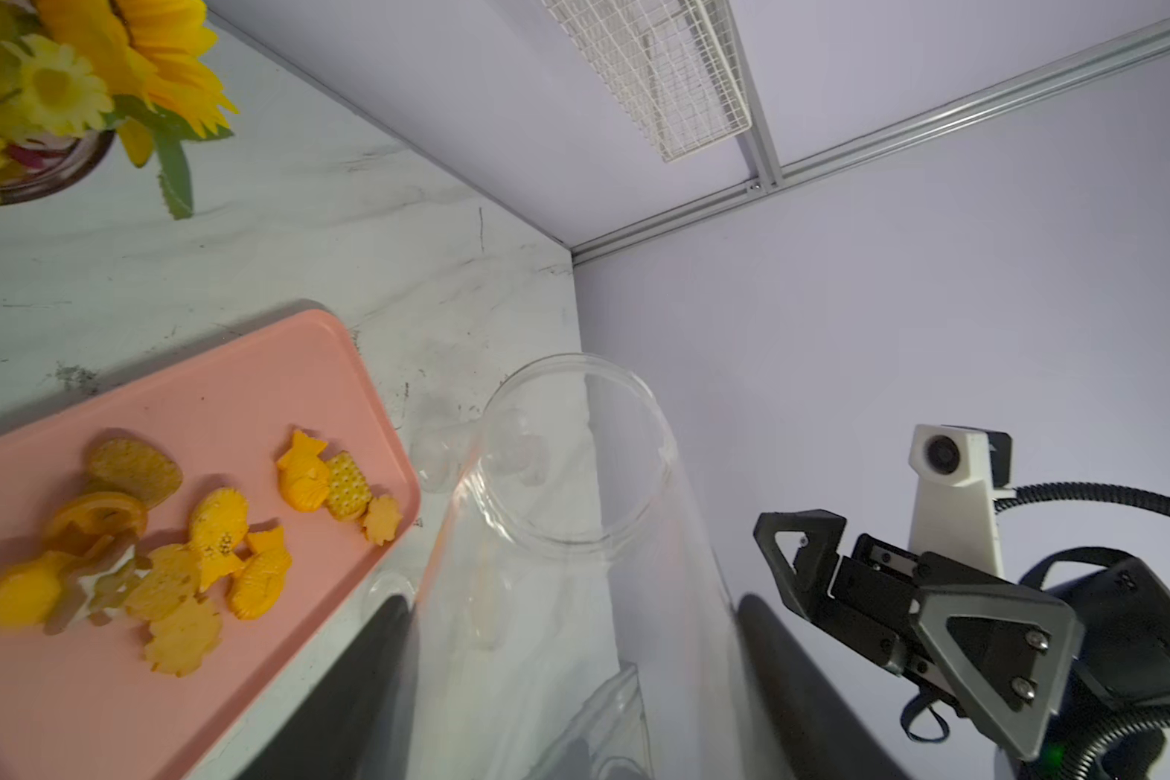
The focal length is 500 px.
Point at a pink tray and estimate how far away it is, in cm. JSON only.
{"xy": [61, 710], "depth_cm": 27.9}
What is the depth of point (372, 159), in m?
0.58
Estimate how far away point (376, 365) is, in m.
0.52
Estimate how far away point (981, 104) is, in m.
0.73
